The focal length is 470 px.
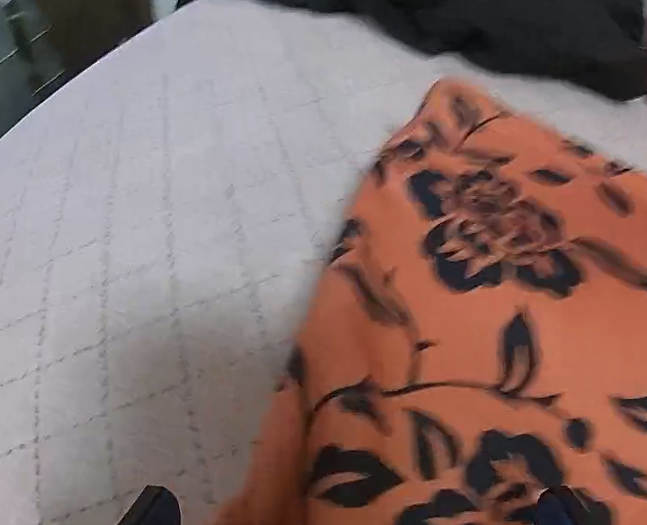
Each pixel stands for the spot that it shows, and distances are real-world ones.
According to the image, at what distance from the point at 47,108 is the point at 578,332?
44.3 cm

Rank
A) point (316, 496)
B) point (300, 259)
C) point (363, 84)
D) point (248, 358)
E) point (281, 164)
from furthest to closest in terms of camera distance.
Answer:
point (363, 84) → point (281, 164) → point (300, 259) → point (248, 358) → point (316, 496)

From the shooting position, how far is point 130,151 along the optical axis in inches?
11.05

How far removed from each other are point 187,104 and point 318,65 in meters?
0.101

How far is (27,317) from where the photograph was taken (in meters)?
0.194

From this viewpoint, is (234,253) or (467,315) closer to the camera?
(467,315)

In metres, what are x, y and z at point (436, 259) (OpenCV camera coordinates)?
(0.042, -0.002, 0.172)

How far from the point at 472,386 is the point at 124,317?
145 mm

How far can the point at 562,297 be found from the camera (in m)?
0.155

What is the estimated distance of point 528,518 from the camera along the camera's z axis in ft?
0.354

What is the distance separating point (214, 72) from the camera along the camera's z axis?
1.135 ft

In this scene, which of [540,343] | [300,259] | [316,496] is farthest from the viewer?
[300,259]

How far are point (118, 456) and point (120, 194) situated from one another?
0.157m

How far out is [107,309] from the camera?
193 millimetres

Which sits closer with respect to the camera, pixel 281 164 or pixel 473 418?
pixel 473 418

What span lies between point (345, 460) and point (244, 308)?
85 millimetres

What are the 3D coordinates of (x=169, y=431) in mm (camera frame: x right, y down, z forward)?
(-57, 59, 152)

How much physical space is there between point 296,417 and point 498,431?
0.206 ft

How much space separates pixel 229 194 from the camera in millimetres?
241

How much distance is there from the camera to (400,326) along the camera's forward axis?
0.155 metres

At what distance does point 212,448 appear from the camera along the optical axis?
148 millimetres

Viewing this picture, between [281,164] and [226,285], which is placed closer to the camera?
[226,285]

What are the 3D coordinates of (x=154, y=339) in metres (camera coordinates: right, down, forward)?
(-0.070, 0.030, 0.181)
